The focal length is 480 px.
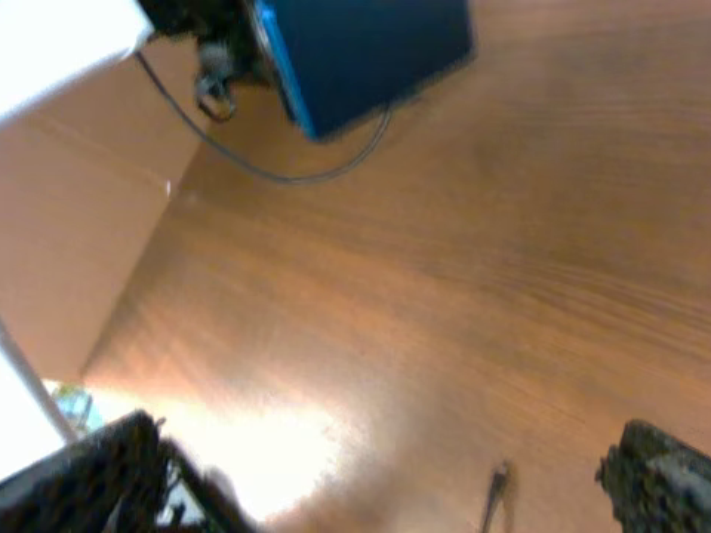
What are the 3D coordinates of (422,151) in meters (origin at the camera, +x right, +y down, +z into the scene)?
(0.077, -0.129, 0.537)

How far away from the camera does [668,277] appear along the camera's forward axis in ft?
1.046

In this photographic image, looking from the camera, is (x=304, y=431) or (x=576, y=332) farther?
(x=304, y=431)

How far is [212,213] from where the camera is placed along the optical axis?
0.815 m

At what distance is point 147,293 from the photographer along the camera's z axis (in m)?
0.855

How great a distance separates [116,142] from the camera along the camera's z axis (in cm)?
85.4

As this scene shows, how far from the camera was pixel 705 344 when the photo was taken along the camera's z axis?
0.950 ft

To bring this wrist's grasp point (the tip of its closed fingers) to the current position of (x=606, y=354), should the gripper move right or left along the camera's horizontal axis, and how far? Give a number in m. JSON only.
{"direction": "right", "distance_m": 0.171}

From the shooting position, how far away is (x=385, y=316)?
0.478 metres

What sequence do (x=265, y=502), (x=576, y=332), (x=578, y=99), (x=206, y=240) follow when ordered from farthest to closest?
(x=206, y=240), (x=265, y=502), (x=578, y=99), (x=576, y=332)

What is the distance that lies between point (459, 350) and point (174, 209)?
69.3cm

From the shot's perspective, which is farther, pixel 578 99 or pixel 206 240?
pixel 206 240

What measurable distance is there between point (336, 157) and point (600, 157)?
1.138 feet

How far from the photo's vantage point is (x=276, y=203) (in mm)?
696

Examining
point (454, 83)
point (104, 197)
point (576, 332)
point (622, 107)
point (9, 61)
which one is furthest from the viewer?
point (104, 197)

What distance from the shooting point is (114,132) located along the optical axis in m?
0.850

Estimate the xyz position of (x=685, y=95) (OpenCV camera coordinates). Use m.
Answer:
(0.263, -0.137, 0.361)

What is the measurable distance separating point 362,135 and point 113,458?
58.2 centimetres

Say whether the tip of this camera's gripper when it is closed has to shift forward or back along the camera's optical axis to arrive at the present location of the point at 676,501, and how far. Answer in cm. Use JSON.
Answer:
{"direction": "back", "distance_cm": 2.3}

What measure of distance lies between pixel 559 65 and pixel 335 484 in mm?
453

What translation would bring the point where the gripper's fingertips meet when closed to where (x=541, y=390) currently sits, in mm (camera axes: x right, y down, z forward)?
(132, 58, 254)

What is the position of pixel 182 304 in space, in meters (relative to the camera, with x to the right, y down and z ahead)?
(-0.262, 0.058, 0.758)

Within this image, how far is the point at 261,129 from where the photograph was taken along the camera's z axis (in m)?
0.820

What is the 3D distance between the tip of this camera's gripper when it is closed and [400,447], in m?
0.337

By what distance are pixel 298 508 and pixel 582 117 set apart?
0.446 meters

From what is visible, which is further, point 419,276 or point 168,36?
point 419,276

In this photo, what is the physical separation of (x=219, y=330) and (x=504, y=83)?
1.536 feet
